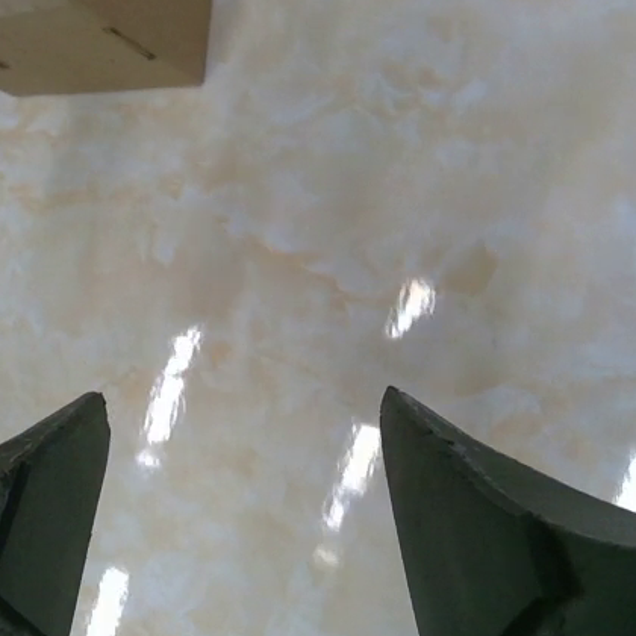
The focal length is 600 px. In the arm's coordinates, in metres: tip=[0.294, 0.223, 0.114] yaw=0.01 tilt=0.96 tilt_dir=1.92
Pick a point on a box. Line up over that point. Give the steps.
Box: pixel (26, 24)
Spot straight below the gripper: (352, 378)
Gap right in the image ≈ -0.092 m
Gap up in the image ≈ 0.122 m
Image right, in the arm's axes = (cos(yaw), sin(yaw)) = (cos(0.01), sin(0.01)) = (1.000, 0.010)
Image up, in the arm's axes = (-sin(yaw), cos(yaw)) = (-0.010, 1.000)
Move = gap right · image right + gap up · image up = -0.092 · (1.000, 0.010) + 0.122 · (-0.010, 1.000) = (-0.093, 0.121) m
Target = tip + move = (0.294, 0.223) + (-0.093, 0.121) = (0.201, 0.344) m
Distance to move = √((-0.093)² + 0.121²) = 0.153 m
Lined up before moving (within 0.02 m)? 0.153 ≥ 0.02, so no
